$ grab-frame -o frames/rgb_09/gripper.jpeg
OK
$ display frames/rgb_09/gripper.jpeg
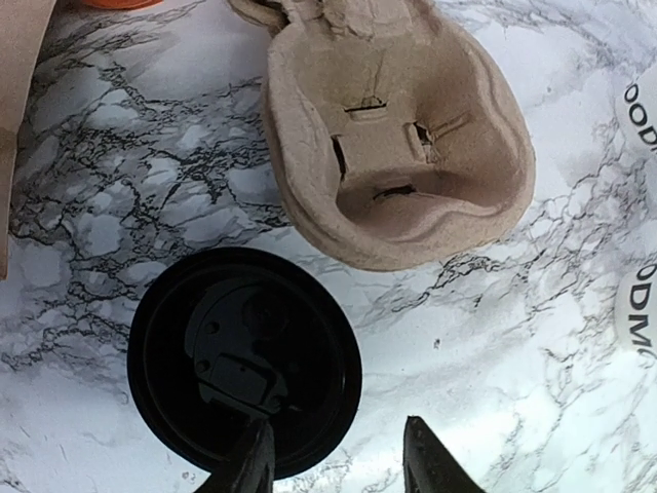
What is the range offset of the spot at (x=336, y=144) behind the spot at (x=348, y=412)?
0.021 m

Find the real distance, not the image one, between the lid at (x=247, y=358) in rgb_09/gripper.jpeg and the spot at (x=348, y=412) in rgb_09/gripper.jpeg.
0.047 m

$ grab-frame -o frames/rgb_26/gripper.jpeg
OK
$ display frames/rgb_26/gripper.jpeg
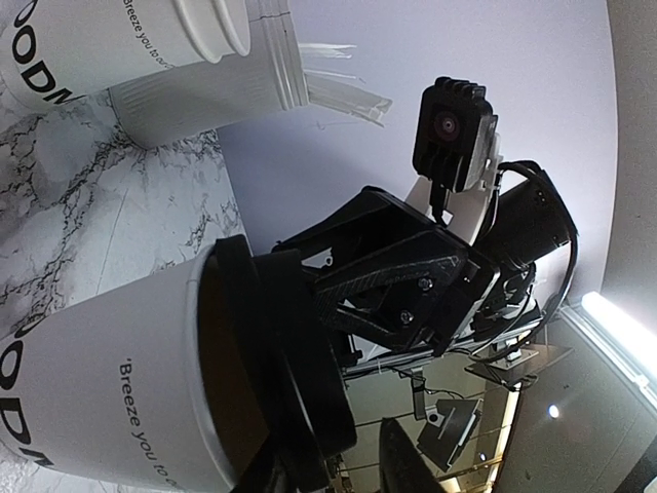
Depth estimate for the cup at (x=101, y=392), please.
0.071 m

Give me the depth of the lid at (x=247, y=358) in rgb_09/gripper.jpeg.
0.136 m

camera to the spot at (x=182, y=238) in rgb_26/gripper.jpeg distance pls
0.327 m

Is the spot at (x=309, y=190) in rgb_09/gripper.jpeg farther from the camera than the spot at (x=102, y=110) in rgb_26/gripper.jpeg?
No

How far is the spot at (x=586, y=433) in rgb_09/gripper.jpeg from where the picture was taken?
0.172 m

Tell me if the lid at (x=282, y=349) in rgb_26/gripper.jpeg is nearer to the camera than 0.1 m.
Yes

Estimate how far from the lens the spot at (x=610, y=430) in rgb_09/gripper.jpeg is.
0.175 m

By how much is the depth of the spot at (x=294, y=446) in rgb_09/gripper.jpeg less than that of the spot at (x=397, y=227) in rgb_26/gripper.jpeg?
0.064 m

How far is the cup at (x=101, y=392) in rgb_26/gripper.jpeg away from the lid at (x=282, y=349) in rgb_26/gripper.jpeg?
0.051 m

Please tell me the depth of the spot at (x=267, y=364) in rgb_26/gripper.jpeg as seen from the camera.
0.075 m

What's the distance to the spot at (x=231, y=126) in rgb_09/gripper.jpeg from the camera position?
0.166 m

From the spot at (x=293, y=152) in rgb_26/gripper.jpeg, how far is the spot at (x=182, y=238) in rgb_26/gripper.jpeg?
0.353 m

